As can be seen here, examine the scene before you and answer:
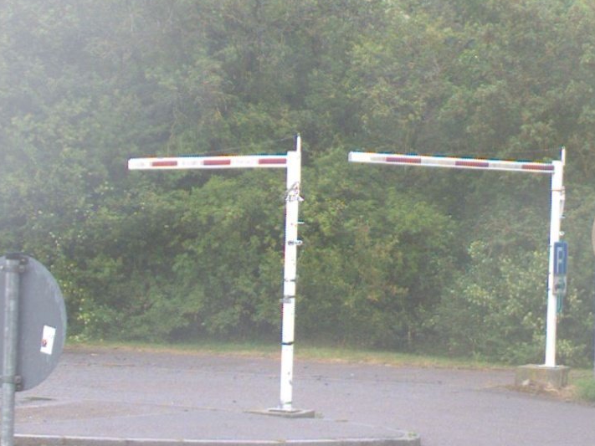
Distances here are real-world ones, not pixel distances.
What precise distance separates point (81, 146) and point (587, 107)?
7.37 m

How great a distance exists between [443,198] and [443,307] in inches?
67.8

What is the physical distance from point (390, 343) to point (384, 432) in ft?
49.5

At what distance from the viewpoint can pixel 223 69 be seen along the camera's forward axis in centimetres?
4139

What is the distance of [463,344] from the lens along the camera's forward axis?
3893cm

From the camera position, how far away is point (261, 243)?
1594 inches

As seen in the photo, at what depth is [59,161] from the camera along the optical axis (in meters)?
41.2

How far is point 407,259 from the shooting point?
4000 cm

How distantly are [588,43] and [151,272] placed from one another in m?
7.34

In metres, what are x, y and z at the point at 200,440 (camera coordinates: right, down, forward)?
(-0.76, 1.68, 22.32)

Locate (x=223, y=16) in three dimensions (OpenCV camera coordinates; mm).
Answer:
(-1080, -3009, 41939)

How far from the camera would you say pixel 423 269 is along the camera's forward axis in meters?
41.5

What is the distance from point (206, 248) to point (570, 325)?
19.0 ft

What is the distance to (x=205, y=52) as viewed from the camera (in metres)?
42.0

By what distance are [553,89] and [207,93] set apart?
5.04 m

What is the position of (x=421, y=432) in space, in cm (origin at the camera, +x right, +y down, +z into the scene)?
(104, 174, 2402)

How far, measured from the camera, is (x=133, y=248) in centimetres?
4136

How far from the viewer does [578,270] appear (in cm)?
3235
